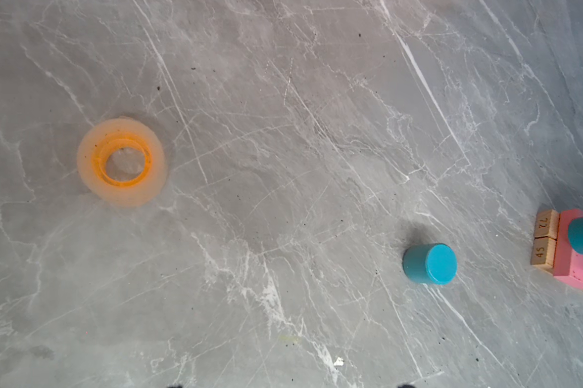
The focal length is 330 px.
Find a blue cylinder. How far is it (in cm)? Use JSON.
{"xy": [429, 262], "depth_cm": 24.6}
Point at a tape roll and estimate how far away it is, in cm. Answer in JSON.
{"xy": [116, 134], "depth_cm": 21.6}
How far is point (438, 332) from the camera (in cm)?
27.3
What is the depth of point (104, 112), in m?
0.23
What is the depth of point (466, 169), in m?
0.31
